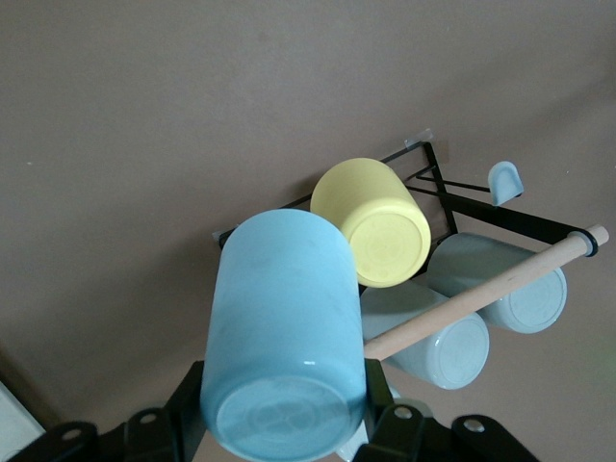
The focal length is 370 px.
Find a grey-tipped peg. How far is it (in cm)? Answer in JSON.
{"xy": [503, 180], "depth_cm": 23.4}
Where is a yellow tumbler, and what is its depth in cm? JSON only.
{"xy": [375, 221], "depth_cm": 21.3}
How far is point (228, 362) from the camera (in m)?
0.121
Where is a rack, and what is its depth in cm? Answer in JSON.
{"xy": [480, 207], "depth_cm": 31.6}
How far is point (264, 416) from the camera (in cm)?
12.2
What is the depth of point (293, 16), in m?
0.325
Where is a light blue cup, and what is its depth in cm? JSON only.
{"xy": [285, 337], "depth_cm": 12.2}
